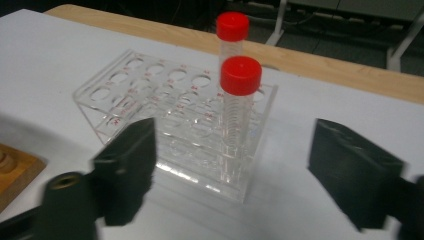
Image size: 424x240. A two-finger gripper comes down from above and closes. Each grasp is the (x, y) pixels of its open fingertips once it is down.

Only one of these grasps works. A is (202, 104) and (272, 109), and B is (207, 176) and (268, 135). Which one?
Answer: A

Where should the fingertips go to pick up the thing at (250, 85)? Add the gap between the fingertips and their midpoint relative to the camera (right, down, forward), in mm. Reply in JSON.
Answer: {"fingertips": [[201, 106], [274, 112]], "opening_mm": 43, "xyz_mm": [15, -6, 130]}

